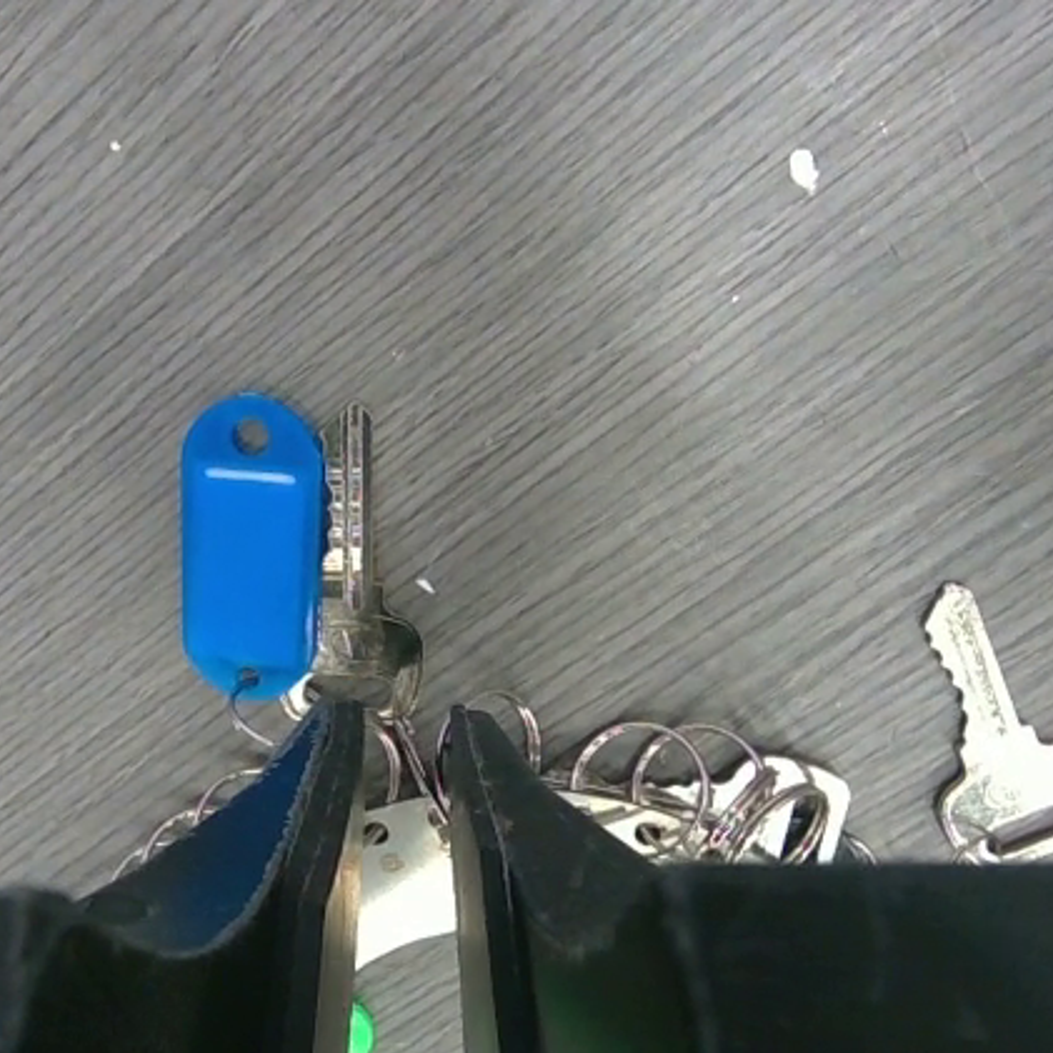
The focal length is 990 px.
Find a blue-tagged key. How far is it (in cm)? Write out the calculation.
Position in the image: (253, 461)
Edge pixels: (252, 393), (256, 696)
Apparent size = sqrt((256 - 252)^2 + (696 - 393)^2) = 303 px
Real size: about 4.7 cm
Depth = focal length * real size / apparent size = 990 * 4.7 / 303 = 15.4 cm
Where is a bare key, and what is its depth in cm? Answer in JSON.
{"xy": [1026, 801], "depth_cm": 16.1}
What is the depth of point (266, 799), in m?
0.104
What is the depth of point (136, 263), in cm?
14.3
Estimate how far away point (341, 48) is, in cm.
13.2
